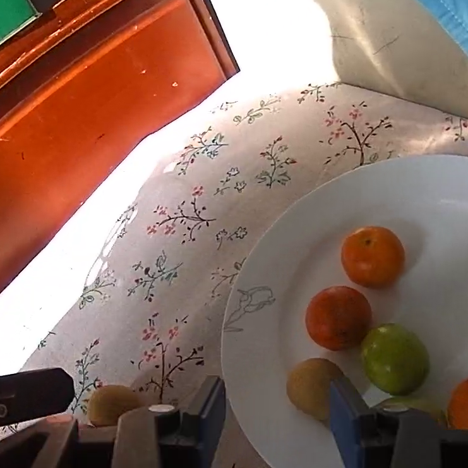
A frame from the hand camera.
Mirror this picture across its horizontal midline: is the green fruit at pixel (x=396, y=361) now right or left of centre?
Right.
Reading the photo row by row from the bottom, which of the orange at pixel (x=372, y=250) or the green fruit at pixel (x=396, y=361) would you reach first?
The green fruit.
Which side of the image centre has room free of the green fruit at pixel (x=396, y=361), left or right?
Left.
